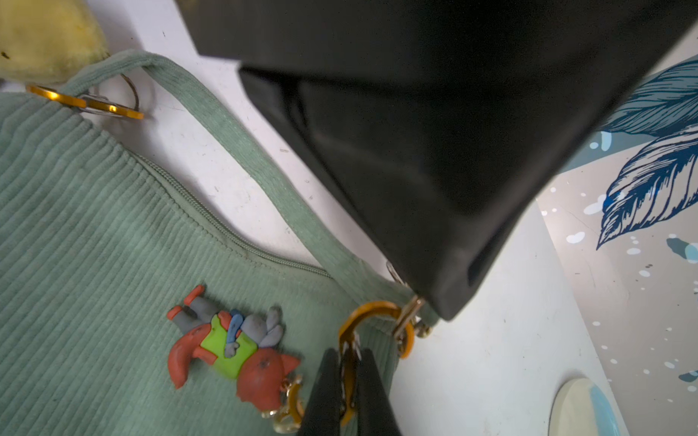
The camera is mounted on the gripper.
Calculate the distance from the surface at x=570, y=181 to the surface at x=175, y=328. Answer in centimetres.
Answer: 59.4 centimetres
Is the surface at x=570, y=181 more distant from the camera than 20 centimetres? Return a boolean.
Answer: true
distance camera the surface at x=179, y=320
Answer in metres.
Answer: 0.137 metres
